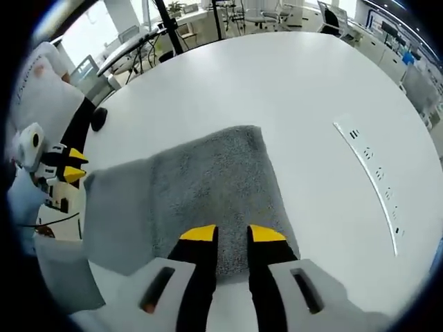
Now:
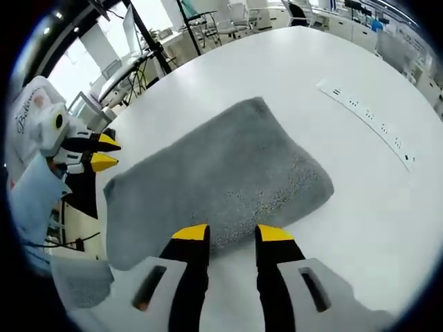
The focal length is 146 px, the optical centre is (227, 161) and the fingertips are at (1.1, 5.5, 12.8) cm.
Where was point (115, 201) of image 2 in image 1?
[93, 198]
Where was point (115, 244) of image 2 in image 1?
[92, 241]
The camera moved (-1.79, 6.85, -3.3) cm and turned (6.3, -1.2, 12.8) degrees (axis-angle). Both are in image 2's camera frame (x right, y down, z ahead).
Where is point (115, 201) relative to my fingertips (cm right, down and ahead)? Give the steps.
In image 1: (93, 198)
Lens distortion: too large to triangulate
Depth: about 21.5 cm
Right of the camera: about -22.1 cm
Down from the camera: about 7.9 cm
Offset = (right, down, depth) - fingertips = (-22.1, 7.9, 21.5) - (1.1, 5.5, 12.8) = (-23.2, 2.4, 8.7) cm
Between the fingers? no
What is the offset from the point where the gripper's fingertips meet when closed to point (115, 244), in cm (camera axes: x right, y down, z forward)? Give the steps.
In image 1: (92, 241)
Lens distortion: too large to triangulate
Depth: about 16.7 cm
Right of the camera: about -19.7 cm
Down from the camera: about 14.7 cm
Offset = (right, down, depth) - fingertips = (-19.7, 14.7, 16.7) - (1.1, 5.5, 12.8) = (-20.8, 9.2, 3.9) cm
Between the fingers? no
